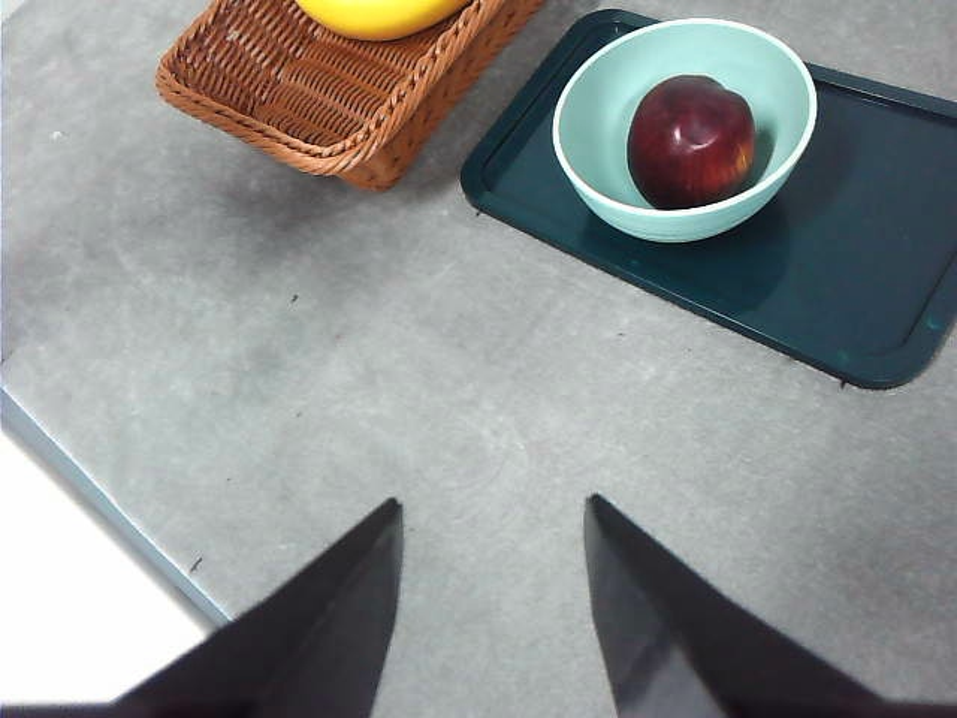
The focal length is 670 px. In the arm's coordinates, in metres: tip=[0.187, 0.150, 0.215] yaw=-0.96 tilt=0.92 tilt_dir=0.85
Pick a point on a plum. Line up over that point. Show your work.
Plum: at (691, 142)
Going straight down, the gripper lands at: (623, 643)
Offset right in the image ~ 0.058 m
Offset up in the image ~ 0.206 m
Image right, in the arm's axes = (cos(yaw), sin(yaw)) = (cos(-0.96), sin(-0.96)) = (0.574, -0.819)
Image up, in the arm's axes = (-sin(yaw), cos(yaw)) = (0.819, 0.574)
Move = offset right * image right + offset up * image up = 0.058 * (0.574, -0.819) + 0.206 * (0.819, 0.574) = (0.202, 0.071) m
Target = tip + move = (0.187, 0.150) + (0.202, 0.071) = (0.389, 0.221) m
Length of the move = sqrt(0.202**2 + 0.071**2) = 0.214 m
Lined up before moving (within 0.02 m)? 0.214 >= 0.02, so no
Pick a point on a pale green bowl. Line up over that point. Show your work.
Pale green bowl: at (598, 150)
Going straight down, the gripper lands at: (623, 643)
Offset right in the image ~ 0.014 m (as if seen from straight overhead; perspective puts the point's pixel left of the landing spot)
Offset up in the image ~ 0.241 m
Image right, in the arm's axes = (cos(yaw), sin(yaw)) = (cos(-0.96), sin(-0.96)) = (0.574, -0.819)
Image up, in the arm's axes = (-sin(yaw), cos(yaw)) = (0.819, 0.574)
Move = offset right * image right + offset up * image up = 0.014 * (0.574, -0.819) + 0.241 * (0.819, 0.574) = (0.205, 0.127) m
Target = tip + move = (0.187, 0.150) + (0.205, 0.127) = (0.392, 0.277) m
Length of the move = sqrt(0.205**2 + 0.127**2) = 0.241 m
Lined up before moving (within 0.02 m)? 0.241 >= 0.02, so no
